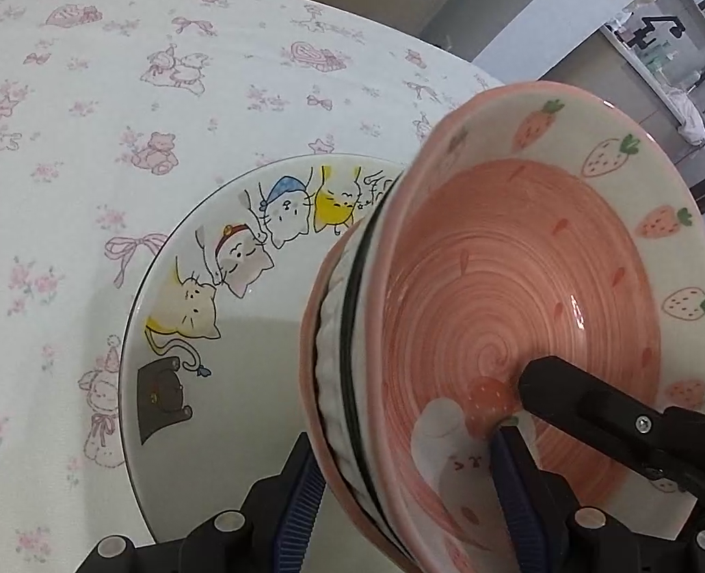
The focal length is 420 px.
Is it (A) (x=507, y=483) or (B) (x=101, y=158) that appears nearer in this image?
(A) (x=507, y=483)

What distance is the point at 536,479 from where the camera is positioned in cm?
8.2

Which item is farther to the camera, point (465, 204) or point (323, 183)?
point (323, 183)

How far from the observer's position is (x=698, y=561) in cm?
4.5

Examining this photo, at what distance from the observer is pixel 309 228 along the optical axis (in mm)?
171

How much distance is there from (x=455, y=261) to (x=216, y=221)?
3.13 inches

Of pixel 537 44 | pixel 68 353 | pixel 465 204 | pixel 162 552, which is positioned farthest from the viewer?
pixel 537 44

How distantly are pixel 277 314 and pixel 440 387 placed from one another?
0.229 feet

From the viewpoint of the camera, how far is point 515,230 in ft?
0.394

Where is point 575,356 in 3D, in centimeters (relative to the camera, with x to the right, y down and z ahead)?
(7.5, 2.3, 12.6)

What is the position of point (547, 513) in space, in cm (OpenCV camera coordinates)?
(3.9, 4.6, 7.0)

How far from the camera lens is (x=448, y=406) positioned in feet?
0.376

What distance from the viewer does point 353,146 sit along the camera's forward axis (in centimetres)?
26.1

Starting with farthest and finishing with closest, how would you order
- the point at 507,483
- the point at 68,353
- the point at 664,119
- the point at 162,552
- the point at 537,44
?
the point at 664,119, the point at 537,44, the point at 68,353, the point at 507,483, the point at 162,552

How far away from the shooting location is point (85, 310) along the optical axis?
14.5 centimetres

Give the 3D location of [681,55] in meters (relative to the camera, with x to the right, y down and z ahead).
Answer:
(1.491, -1.184, 1.317)

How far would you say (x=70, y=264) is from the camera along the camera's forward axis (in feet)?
0.491

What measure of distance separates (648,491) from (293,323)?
0.140m

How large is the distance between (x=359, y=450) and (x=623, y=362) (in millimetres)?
111

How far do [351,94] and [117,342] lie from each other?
0.232 metres

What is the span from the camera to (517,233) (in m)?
0.121

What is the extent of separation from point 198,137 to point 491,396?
19.4 cm
